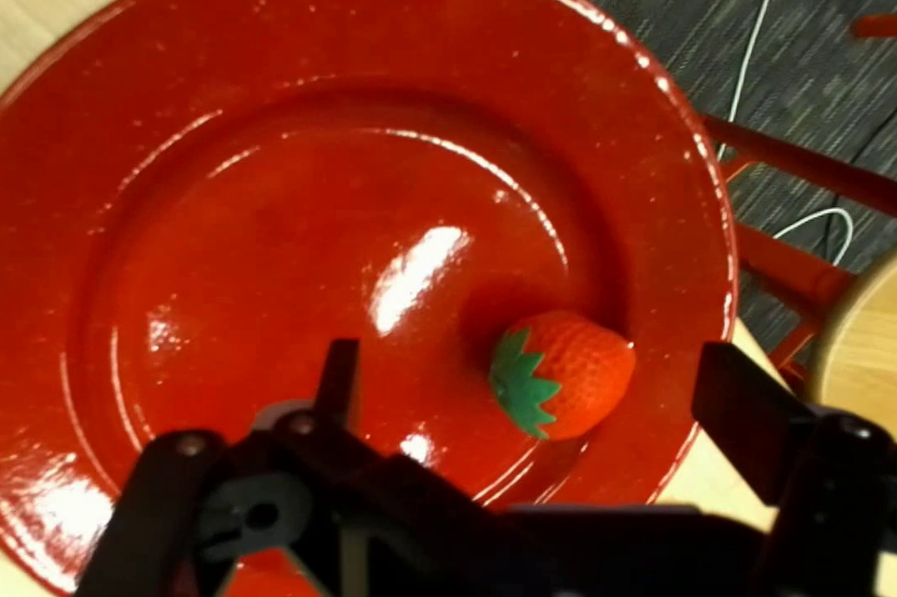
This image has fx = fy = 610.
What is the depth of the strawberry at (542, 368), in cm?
19.9
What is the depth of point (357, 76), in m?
0.170
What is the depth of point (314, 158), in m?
0.185
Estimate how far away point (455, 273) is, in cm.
21.0
